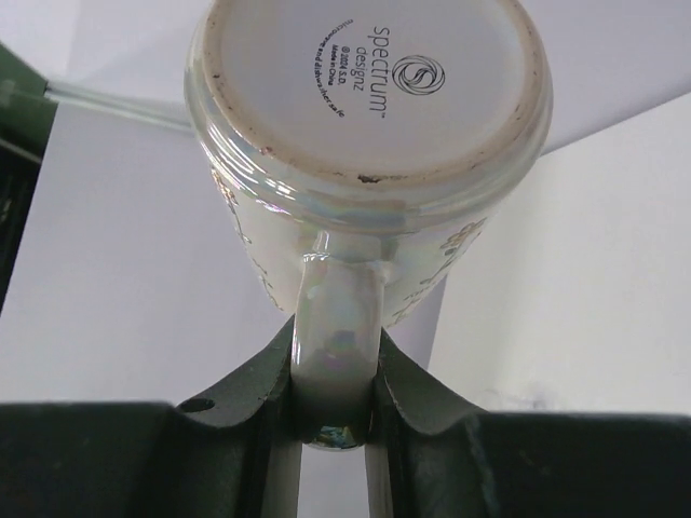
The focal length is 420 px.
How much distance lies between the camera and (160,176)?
3.099 ft

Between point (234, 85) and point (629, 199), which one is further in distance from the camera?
point (629, 199)

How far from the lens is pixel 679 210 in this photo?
425mm

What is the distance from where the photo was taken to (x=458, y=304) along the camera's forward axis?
892mm

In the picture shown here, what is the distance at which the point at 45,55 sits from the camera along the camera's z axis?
829 millimetres

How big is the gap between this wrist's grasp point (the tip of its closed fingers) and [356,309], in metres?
0.053

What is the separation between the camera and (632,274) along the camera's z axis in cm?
46.5

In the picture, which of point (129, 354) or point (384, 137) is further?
point (129, 354)

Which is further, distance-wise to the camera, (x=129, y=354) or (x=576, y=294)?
(x=129, y=354)

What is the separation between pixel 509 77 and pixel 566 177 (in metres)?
0.601

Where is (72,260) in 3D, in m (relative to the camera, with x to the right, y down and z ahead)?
(-0.600, -0.005, 0.923)

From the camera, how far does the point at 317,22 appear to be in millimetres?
99

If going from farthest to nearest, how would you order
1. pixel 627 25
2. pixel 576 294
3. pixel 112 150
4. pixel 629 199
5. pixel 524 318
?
pixel 112 150, pixel 524 318, pixel 576 294, pixel 629 199, pixel 627 25

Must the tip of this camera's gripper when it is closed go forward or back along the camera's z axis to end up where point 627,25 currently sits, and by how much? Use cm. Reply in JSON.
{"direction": "forward", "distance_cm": 23.1}

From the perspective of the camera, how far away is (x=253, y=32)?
0.097 meters

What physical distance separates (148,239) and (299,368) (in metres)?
0.949

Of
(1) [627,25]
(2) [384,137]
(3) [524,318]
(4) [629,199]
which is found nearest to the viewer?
(2) [384,137]

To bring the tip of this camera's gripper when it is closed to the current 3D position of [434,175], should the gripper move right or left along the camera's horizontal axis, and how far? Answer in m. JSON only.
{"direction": "right", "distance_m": 0.022}

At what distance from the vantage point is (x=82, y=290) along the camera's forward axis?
3.032 ft

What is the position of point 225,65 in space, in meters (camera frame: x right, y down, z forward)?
(-0.027, -0.044, 0.093)

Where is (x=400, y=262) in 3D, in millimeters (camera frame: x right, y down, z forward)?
(13, 0, 105)

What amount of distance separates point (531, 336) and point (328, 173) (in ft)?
2.013

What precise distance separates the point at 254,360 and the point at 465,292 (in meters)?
0.815

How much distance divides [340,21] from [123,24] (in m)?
0.753

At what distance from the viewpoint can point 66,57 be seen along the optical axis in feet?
2.695

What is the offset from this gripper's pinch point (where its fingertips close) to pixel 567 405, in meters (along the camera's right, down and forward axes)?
(0.278, 0.156, 0.369)

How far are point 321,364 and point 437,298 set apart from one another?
37.57 inches
